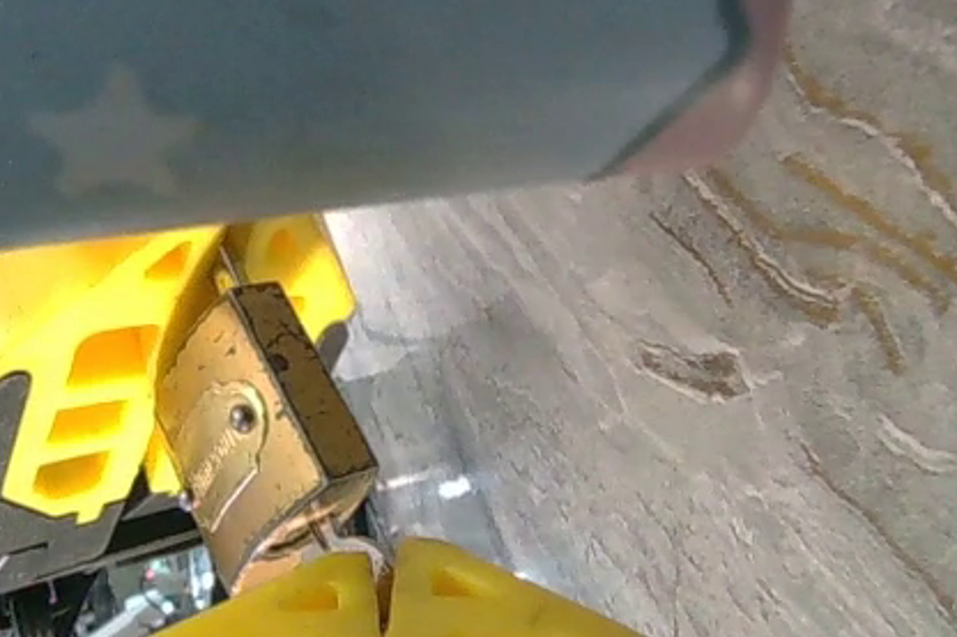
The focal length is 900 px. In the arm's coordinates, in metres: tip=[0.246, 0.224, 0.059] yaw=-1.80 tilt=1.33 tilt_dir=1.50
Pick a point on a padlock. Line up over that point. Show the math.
Padlock: pixel (258, 440)
Where the gripper would land: (777, 495)
Error right in the picture ~ -0.017 m
Error up in the picture ~ 0.008 m
Picture right, in the arm's axes = (cos(yaw), sin(yaw)) = (cos(-1.80), sin(-1.80)) = (-0.227, -0.974)
Picture up, in the arm's axes = (-sin(yaw), cos(yaw)) = (0.974, -0.227)
Move = error right * picture right + error up * picture up = -0.017 * (-0.227, -0.974) + 0.008 * (0.974, -0.227) = (0.012, 0.015) m
New position = tip + move = (0.246, 0.224) + (0.012, 0.015) = (0.258, 0.239) m
Length of the move = sqrt(0.012**2 + 0.015**2) = 0.019 m
Lined up already (within 0.02 m)? 0.019 < 0.02, so yes
